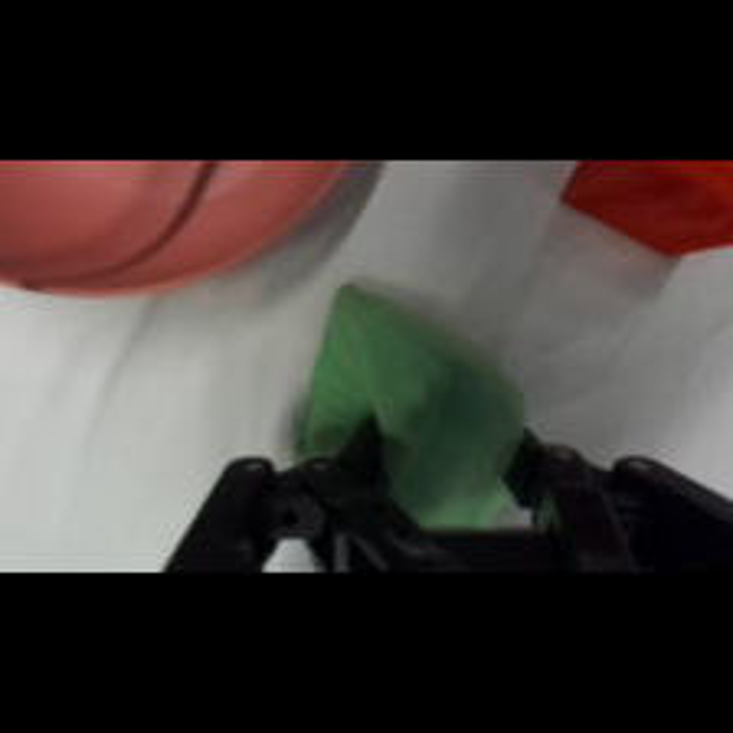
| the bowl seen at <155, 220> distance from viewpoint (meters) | 0.159 |
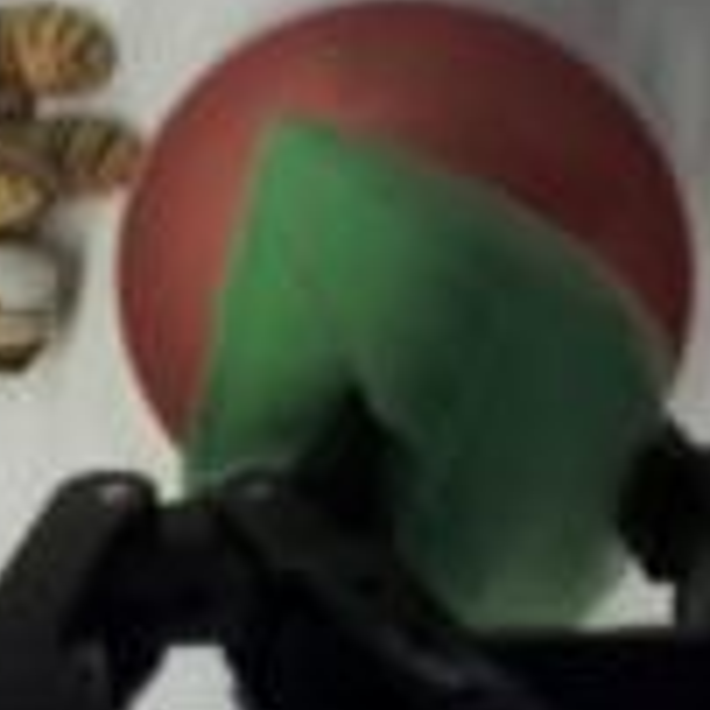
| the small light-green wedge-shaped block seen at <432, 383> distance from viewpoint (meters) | 0.130 |
